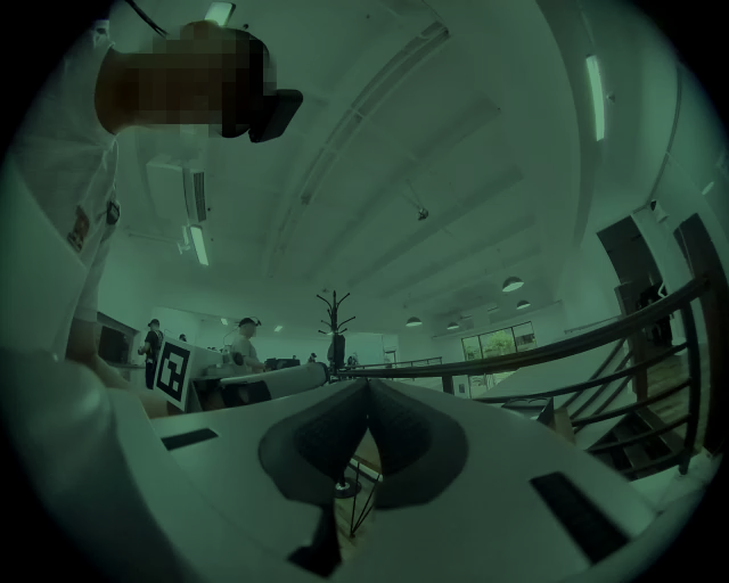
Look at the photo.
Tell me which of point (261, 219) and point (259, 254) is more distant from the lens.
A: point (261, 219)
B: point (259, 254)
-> B
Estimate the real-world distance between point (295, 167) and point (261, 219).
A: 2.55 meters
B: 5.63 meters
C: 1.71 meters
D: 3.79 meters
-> C
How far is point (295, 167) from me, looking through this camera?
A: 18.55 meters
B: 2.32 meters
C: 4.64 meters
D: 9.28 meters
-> B
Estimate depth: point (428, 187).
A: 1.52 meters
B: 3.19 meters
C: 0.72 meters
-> B
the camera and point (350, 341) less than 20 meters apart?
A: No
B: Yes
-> B
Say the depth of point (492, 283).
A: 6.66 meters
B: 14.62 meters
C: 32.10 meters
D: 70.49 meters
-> A
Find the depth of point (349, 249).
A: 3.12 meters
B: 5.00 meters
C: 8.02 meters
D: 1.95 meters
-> B
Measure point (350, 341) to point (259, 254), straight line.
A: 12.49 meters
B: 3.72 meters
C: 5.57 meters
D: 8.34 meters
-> C
